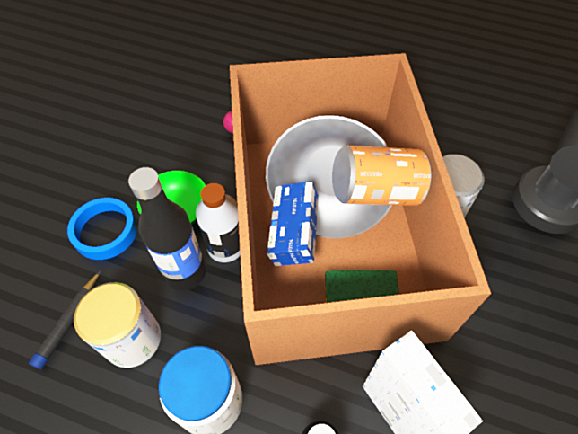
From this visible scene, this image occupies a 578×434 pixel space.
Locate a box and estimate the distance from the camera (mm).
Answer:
(293, 225), 644 mm

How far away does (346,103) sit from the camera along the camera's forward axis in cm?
75.8

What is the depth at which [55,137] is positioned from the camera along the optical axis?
0.833 metres

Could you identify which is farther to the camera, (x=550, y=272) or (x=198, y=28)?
(x=198, y=28)

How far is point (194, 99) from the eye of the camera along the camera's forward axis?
879mm

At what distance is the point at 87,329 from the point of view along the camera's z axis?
547mm

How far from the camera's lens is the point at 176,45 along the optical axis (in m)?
0.957

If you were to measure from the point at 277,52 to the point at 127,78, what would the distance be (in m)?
0.294

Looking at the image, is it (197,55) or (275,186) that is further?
(197,55)

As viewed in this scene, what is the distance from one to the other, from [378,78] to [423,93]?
0.205 meters

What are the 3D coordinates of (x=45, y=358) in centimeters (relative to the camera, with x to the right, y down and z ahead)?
(-31.1, 18.1, 62.8)

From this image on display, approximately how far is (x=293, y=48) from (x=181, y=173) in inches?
14.97

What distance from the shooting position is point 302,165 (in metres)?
0.715

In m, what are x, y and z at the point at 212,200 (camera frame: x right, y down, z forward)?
(-0.095, -0.020, 0.596)

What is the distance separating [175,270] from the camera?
2.067ft

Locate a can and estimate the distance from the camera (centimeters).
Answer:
(380,175), 56.8 centimeters

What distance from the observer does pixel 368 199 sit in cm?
58.4

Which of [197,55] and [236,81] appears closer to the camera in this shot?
[236,81]

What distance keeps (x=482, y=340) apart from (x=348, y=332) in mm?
216
